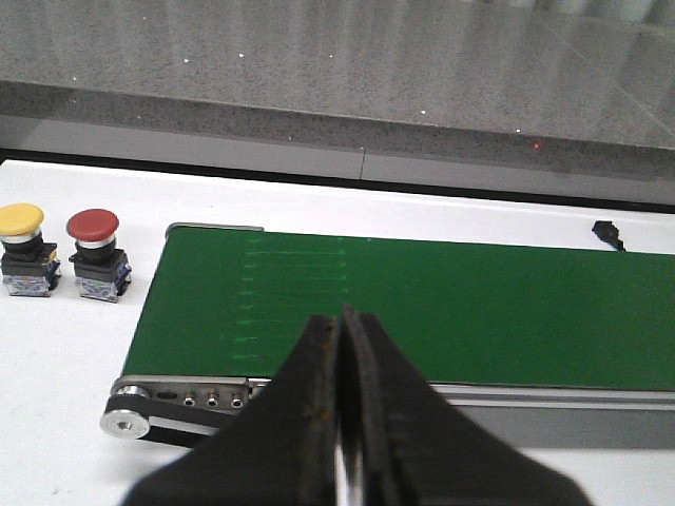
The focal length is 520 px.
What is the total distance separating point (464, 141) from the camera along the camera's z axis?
0.598 m

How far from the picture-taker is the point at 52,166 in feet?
1.988

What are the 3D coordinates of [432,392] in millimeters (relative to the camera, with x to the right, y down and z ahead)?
(15, 26, 82)

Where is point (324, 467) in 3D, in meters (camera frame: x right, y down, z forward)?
(-0.002, 0.030, 0.065)

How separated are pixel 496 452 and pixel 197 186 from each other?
579 mm

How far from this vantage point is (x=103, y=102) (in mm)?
571

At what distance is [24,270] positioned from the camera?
427mm

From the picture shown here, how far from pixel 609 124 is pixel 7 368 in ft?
2.203

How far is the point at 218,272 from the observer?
0.398 metres

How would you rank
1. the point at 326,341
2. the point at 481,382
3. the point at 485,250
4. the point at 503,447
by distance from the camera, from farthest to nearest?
the point at 485,250 > the point at 481,382 > the point at 326,341 > the point at 503,447

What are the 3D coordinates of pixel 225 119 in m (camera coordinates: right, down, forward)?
(-0.127, -0.124, 0.583)

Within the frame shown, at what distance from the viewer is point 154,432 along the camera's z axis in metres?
0.315

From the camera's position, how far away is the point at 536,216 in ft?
2.081

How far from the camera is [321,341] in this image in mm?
105

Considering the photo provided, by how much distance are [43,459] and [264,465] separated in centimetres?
35.5

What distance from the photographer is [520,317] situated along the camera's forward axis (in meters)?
0.394

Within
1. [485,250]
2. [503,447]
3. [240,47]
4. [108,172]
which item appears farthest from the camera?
[240,47]

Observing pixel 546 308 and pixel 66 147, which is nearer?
pixel 546 308

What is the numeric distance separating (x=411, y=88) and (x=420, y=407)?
0.635 m

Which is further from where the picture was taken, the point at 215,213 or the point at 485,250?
the point at 215,213

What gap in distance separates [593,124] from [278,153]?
15.08 inches

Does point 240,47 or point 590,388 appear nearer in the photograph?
point 590,388

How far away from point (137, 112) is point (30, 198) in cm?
14.5
